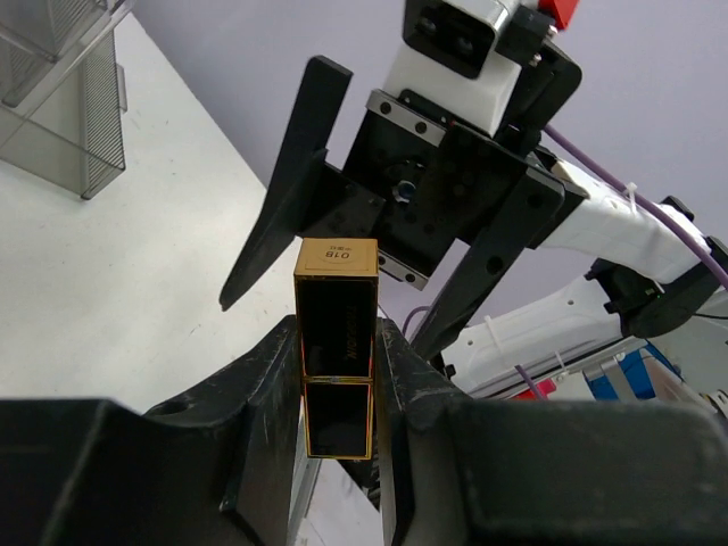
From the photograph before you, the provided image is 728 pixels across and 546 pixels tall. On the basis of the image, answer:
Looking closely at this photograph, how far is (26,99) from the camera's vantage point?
11.64 inches

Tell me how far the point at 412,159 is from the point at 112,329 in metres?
0.271

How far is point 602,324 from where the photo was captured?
48.1 centimetres

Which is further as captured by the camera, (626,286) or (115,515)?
(626,286)

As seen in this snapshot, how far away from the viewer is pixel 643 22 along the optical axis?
61.7 centimetres

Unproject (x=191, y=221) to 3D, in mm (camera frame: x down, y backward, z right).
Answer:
(-64, -509, -187)

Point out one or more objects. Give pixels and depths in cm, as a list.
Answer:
- tube (336, 330): 13.0 cm

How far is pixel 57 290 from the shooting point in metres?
0.327

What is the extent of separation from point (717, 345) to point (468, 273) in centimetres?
324.8

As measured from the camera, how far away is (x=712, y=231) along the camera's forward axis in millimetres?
719

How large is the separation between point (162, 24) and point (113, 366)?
604 mm

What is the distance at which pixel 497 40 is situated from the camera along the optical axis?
18.2 centimetres

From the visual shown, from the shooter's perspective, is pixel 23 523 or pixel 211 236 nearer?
pixel 23 523

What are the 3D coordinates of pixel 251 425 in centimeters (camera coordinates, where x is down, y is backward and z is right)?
(2.5, -7.5, -1.7)

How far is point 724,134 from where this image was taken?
66.1cm

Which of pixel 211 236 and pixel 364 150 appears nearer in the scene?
pixel 364 150

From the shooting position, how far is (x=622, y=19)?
618 millimetres

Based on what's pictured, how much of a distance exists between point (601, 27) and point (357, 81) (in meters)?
0.355
